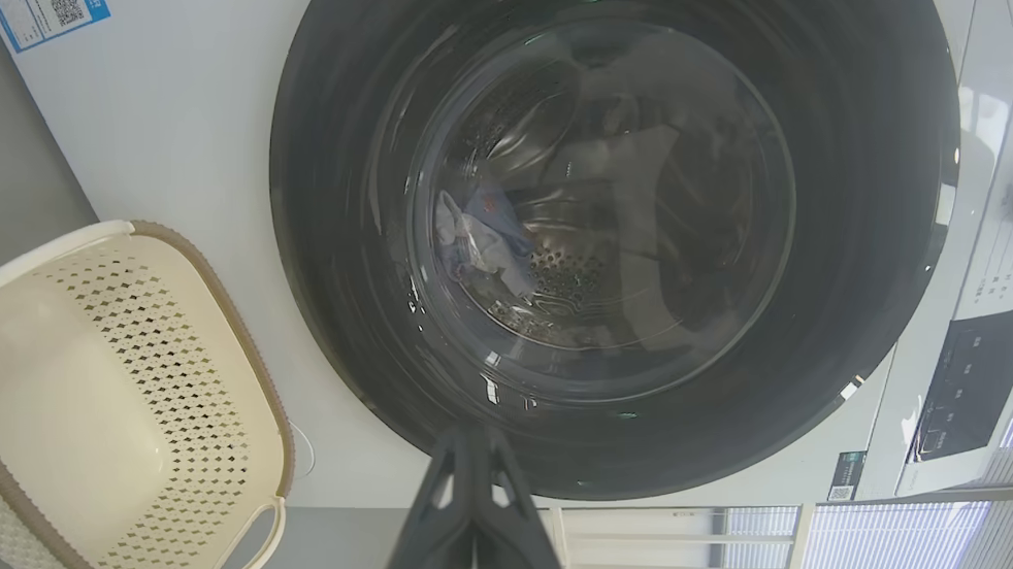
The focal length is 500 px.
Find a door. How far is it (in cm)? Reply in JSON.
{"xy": [344, 246], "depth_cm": 39.0}
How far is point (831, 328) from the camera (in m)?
0.356
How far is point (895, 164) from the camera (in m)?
0.297
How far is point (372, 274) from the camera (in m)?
0.405
